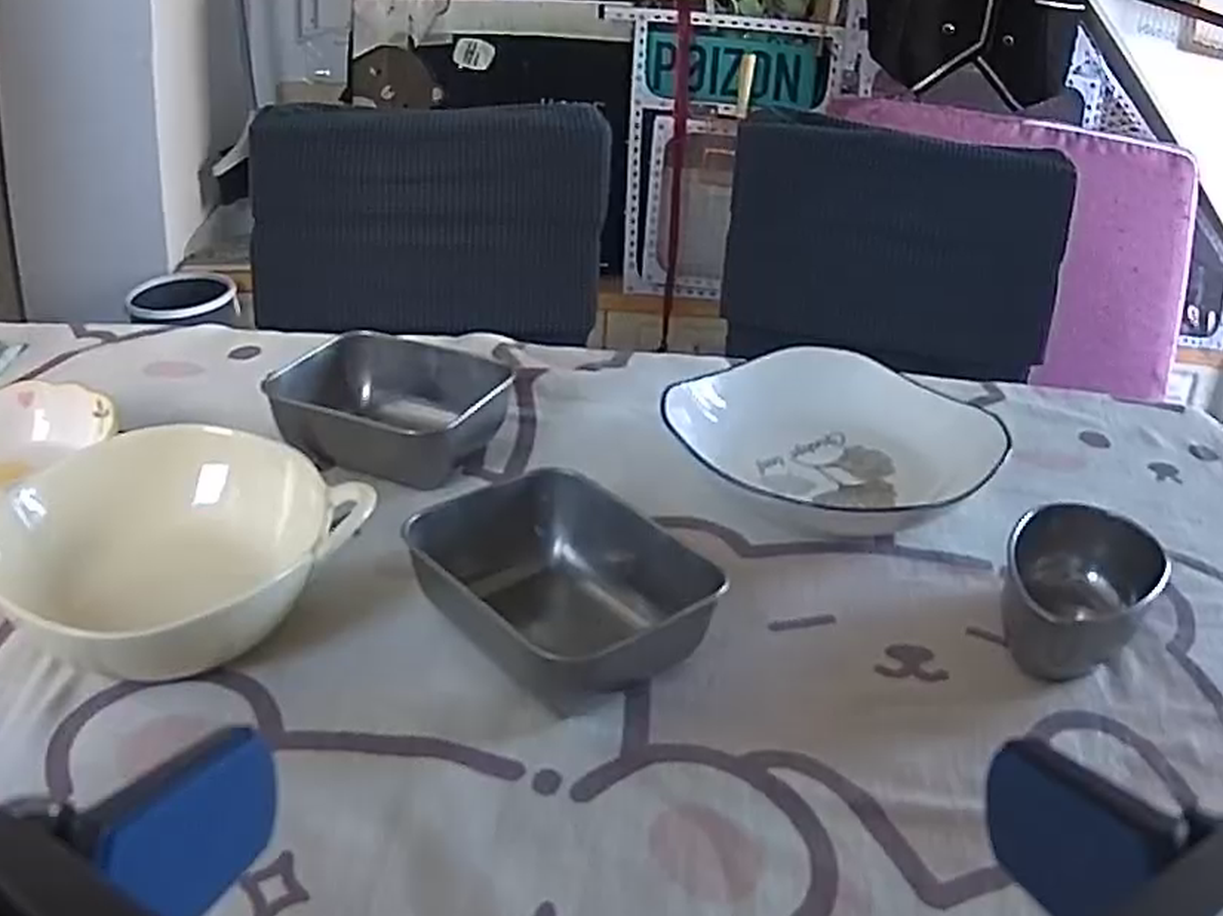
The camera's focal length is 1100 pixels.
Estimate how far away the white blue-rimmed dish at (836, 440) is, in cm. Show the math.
Physical size ~ 23.0 cm
Edge pixels: (661, 401), (1004, 461)
Size in the image = sqrt((1004 - 661)**2 + (461 - 401)**2) = 348 px
Depth = focal length * physical size / size in the image = 1100 * 23.0 / 348 = 72.7 cm
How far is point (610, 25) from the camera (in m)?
2.066
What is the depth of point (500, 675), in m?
0.498
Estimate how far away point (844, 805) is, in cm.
43.7
